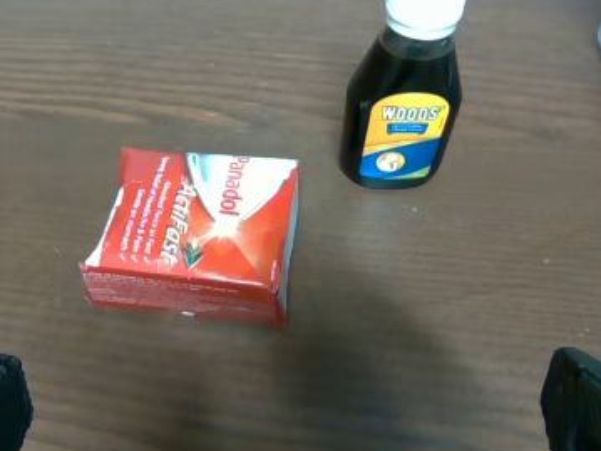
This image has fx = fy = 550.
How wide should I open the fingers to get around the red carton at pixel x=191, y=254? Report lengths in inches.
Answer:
3.0 in
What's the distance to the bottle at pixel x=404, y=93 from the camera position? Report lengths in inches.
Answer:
9.2 in
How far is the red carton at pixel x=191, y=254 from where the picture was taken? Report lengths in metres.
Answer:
0.219 m
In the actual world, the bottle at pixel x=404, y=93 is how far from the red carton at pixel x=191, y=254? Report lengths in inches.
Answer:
4.4 in
